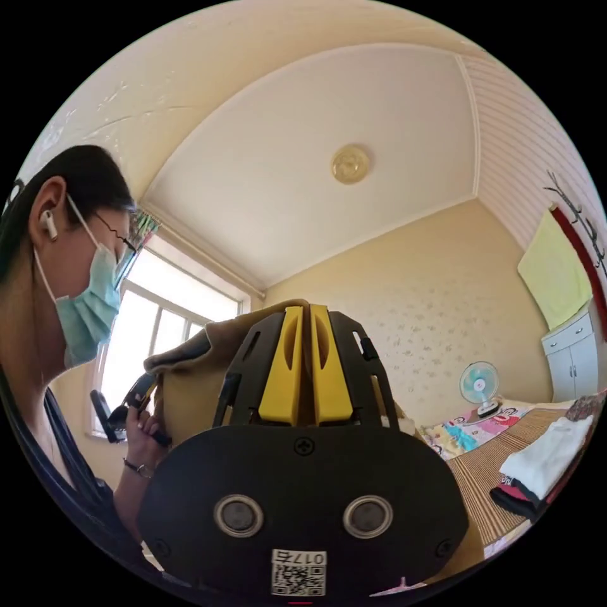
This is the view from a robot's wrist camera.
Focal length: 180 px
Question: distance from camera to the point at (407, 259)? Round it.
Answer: 2.2 m

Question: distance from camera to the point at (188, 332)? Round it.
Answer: 2.1 m

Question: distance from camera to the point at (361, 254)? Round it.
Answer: 2.7 m

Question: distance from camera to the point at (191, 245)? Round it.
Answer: 2.3 m

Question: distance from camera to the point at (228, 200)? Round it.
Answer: 2.0 m

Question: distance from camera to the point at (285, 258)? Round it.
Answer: 3.1 m

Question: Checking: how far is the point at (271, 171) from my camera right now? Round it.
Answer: 1.8 m

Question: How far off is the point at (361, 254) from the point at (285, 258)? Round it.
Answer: 1.3 m

